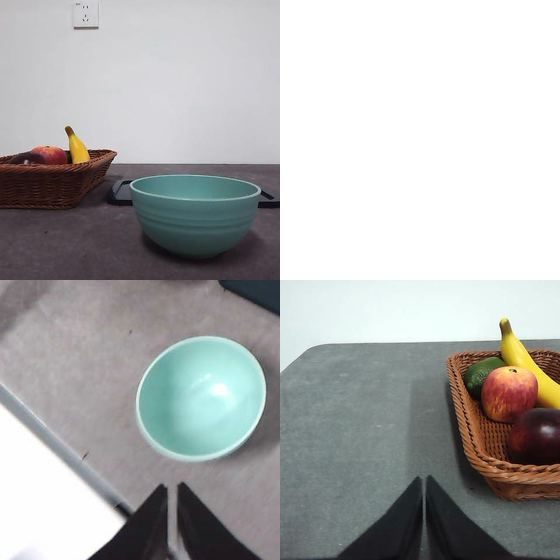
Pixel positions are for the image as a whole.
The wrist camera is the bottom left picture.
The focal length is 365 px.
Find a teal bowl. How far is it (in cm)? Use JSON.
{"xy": [201, 398], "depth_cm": 38.8}
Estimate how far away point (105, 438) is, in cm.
40.5
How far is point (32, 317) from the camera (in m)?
0.51
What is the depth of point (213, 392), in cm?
38.7
